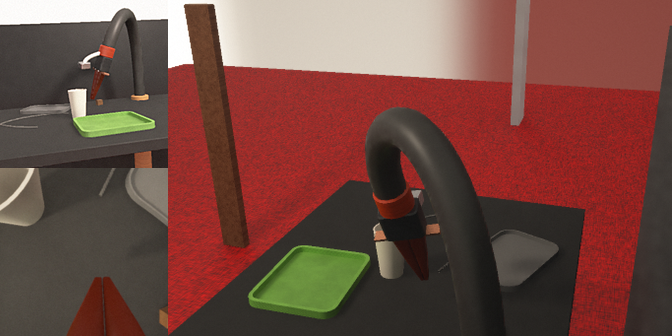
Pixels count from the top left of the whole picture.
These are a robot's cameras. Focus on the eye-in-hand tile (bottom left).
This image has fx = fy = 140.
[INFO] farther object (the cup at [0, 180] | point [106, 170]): point [106, 170]
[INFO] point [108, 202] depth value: 19 cm
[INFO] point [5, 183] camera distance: 13 cm
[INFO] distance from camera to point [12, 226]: 17 cm
